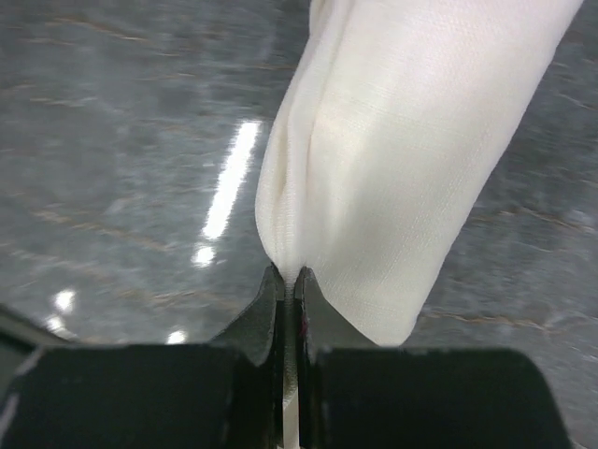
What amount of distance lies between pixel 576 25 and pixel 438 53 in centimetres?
5.0

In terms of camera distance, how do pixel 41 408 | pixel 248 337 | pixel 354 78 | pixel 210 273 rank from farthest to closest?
1. pixel 210 273
2. pixel 354 78
3. pixel 248 337
4. pixel 41 408

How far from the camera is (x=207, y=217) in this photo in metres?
0.174

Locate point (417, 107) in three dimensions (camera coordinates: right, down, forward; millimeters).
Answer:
(48, -47, 145)

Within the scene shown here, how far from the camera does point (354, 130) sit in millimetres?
150

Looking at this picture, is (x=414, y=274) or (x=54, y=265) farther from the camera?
(x=54, y=265)

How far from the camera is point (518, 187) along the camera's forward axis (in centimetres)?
15.1

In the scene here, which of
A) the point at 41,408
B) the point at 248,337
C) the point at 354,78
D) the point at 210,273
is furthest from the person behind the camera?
the point at 210,273

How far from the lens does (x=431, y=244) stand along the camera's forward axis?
0.160 meters

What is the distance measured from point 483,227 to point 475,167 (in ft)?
0.087

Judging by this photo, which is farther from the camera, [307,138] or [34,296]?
[34,296]

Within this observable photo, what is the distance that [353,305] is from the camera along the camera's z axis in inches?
6.44

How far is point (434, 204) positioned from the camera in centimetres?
15.5

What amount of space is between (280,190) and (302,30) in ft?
0.219

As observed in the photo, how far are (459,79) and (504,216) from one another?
60 mm

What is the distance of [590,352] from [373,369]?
0.186 m

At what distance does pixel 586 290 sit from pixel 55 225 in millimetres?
253

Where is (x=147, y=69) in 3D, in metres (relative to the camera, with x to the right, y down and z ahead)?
(-0.067, -0.069, 0.161)

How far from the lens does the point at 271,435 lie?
6.7 cm

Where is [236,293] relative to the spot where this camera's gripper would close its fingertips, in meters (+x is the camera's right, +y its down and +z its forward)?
(-0.028, 0.013, 0.032)

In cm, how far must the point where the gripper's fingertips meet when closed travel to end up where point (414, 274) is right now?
5.6

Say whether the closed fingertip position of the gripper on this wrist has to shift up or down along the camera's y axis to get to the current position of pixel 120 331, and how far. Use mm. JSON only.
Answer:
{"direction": "down", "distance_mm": 37}

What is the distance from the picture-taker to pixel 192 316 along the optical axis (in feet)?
0.616

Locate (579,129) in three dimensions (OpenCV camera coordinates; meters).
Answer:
(0.111, -0.038, 0.142)

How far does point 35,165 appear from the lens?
7.09 inches

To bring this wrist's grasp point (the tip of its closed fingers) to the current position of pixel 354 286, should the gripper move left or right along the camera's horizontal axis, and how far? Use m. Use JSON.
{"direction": "right", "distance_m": 0.027}

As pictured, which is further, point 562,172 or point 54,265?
point 54,265
